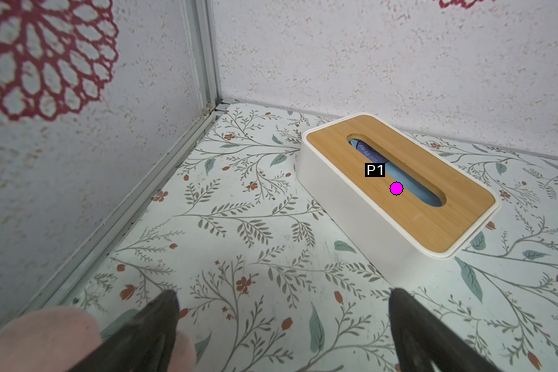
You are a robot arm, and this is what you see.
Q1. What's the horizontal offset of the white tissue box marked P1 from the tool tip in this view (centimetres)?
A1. Right by 9.6 centimeters.

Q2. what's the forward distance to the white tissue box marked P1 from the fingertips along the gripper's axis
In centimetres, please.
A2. About 11.0 centimeters.

